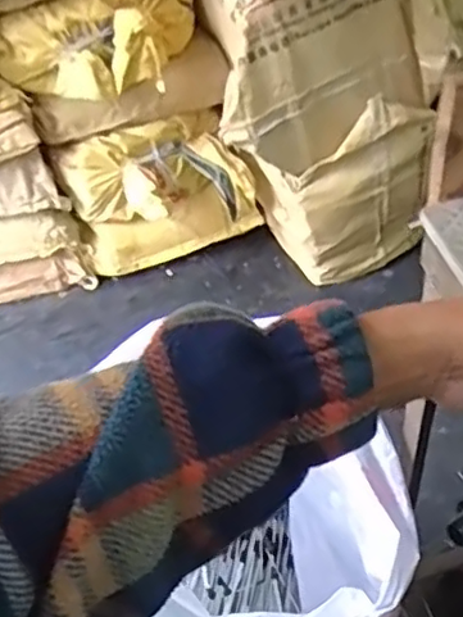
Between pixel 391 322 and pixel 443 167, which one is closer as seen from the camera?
pixel 391 322

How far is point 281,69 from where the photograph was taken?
4.623ft

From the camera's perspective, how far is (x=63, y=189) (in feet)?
5.53

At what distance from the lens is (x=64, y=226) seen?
1.73 m

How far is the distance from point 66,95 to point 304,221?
0.53 metres

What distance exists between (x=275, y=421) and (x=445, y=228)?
32.3cm

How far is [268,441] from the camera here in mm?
281

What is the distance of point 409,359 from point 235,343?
73 millimetres

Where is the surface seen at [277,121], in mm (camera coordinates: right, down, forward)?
(93, -345, 1472)

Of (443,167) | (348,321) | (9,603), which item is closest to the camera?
(9,603)

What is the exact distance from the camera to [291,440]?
288 millimetres

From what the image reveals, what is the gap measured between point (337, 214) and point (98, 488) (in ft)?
4.63

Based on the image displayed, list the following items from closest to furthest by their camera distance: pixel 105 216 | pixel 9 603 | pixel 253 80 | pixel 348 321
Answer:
pixel 9 603 → pixel 348 321 → pixel 253 80 → pixel 105 216

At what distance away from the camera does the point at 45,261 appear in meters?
1.77

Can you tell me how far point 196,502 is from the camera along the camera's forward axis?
0.28 metres

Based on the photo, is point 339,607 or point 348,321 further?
point 339,607

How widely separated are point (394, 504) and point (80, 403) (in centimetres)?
53.0

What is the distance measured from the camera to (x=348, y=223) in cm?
163.4

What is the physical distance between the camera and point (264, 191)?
1678mm

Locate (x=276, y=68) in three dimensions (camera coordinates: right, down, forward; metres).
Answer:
(0.086, -0.417, 1.405)

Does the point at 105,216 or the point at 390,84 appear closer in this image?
the point at 390,84

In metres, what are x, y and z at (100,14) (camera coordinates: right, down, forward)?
(-0.236, -0.531, 1.518)
